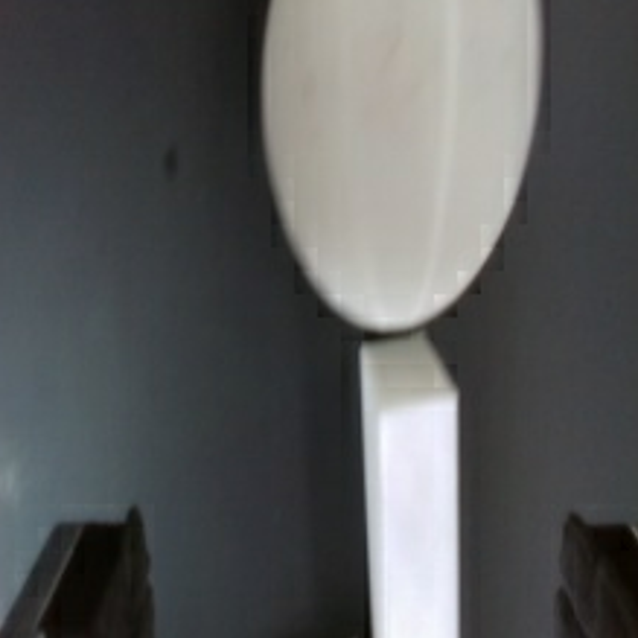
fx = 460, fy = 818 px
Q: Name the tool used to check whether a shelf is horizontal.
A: A spirit level.
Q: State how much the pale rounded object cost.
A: Can't tell from a photo.
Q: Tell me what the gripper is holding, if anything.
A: The gripper doesn't appear to be holding anything; its dark fingers are apart with a gap between them.
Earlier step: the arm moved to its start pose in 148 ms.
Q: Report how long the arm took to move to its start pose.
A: 148 ms.
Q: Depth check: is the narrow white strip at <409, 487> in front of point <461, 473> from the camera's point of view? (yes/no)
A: Yes
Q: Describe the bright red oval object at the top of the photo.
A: The oval object at the top is not bright red; it is a pale, whitish color.
